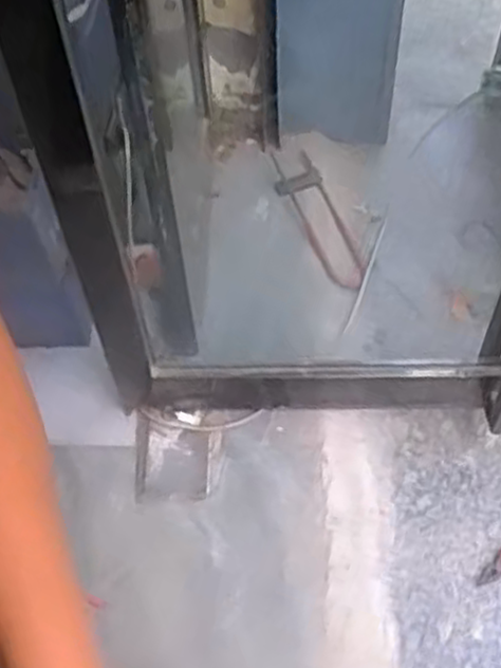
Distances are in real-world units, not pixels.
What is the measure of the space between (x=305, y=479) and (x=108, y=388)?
16.70 inches

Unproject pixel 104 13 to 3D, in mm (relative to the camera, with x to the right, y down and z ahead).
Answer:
(-274, -595, 1523)

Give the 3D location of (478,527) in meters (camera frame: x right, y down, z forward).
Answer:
(0.411, 0.353, 1.484)

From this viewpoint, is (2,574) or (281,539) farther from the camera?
(281,539)

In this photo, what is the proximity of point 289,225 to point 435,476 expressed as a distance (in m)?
0.674

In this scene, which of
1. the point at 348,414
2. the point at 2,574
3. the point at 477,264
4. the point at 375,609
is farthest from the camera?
the point at 477,264

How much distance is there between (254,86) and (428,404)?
81.3cm

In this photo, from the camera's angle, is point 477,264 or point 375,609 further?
point 477,264

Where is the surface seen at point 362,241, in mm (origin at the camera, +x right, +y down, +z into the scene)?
(250, -208, 1880)

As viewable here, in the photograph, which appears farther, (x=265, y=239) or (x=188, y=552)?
(x=265, y=239)

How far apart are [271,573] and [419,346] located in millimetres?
586

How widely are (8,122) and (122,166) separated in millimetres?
387

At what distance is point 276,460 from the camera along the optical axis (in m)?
1.543

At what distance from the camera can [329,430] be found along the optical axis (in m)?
1.560

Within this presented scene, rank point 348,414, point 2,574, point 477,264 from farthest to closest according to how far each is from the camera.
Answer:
point 477,264 → point 348,414 → point 2,574

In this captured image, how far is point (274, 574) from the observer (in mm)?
1433

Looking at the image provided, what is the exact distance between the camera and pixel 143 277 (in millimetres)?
1797

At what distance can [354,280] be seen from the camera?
1810 mm

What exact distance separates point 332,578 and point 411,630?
156 millimetres

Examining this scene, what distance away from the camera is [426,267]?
5.959 feet

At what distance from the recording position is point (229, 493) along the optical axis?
1.514 meters

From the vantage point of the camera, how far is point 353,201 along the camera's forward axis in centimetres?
189.3

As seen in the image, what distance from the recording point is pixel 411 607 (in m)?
1.401
